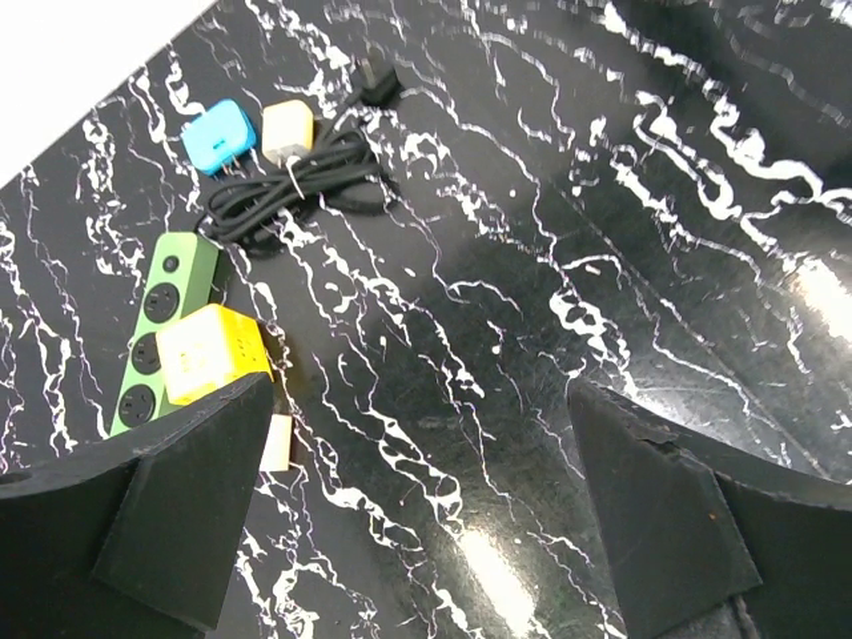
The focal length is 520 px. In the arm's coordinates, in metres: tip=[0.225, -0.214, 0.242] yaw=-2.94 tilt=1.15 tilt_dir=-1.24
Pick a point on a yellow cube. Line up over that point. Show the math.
Yellow cube: at (211, 346)
Going straight down, the gripper lands at: (515, 437)
Offset right in the picture ≈ -0.216 m
Offset up in the picture ≈ 0.063 m
Picture right, in the arm's axes = (cos(yaw), sin(yaw)) = (cos(-2.94), sin(-2.94)) = (-0.980, -0.200)
Picture up, in the arm's axes = (-sin(yaw), cos(yaw)) = (0.200, -0.980)
Move = offset right * picture right + offset up * picture up = -0.216 * (-0.980, -0.200) + 0.063 * (0.200, -0.980) = (0.224, -0.019) m
Goal = tip + move = (0.225, -0.214) + (0.224, -0.019) = (0.449, -0.233) m
Length of the move = sqrt(0.224^2 + (-0.019)^2) = 0.225 m
Lined up before moving (within 0.02 m)? 0.225 >= 0.02, so no
